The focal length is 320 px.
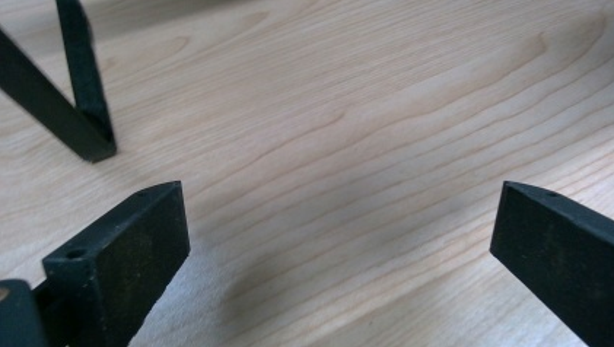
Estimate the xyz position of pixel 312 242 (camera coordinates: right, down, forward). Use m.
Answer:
(0.003, 0.033, 0.149)

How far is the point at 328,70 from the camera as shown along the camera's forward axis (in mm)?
203

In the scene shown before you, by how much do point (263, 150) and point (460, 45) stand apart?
0.515 ft

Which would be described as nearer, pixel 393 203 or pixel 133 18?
pixel 393 203

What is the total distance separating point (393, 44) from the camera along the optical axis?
0.218m

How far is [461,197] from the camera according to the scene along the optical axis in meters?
0.162

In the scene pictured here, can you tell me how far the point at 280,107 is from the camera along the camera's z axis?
0.187 m

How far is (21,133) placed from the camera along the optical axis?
0.174 m

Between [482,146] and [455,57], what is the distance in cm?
7.2

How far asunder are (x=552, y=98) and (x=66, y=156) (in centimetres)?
28.3

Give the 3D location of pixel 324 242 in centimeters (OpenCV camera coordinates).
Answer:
(0.8, 3.3, 14.9)

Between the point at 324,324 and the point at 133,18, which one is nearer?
the point at 324,324

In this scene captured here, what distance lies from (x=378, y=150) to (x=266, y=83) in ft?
0.264

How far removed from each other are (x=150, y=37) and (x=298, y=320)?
20.4 centimetres

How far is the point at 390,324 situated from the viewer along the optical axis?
13.4cm

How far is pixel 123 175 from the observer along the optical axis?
16.3 centimetres

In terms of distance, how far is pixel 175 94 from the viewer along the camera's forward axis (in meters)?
0.191

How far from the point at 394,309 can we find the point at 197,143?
0.129m

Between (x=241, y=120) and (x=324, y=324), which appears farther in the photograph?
(x=241, y=120)

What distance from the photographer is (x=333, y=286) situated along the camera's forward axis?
0.140 meters

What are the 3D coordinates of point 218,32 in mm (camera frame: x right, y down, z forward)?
(-62, -98, 219)
